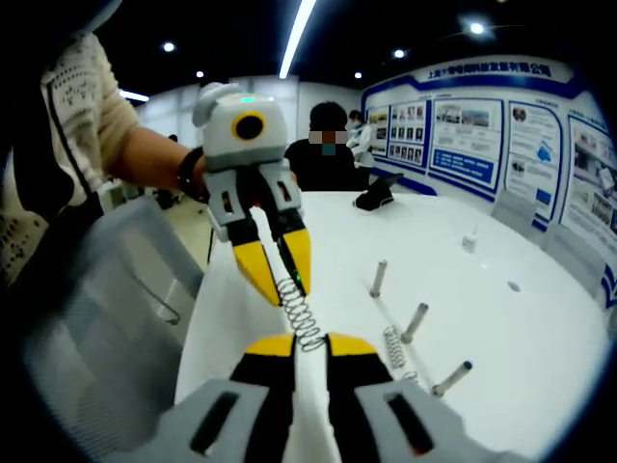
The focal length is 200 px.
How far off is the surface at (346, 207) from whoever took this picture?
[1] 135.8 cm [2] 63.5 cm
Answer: 2
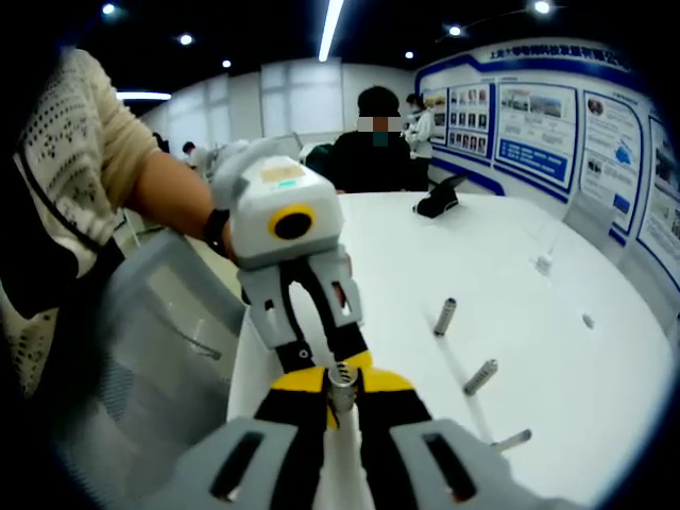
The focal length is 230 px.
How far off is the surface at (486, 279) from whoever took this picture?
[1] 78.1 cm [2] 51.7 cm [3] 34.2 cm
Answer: 3
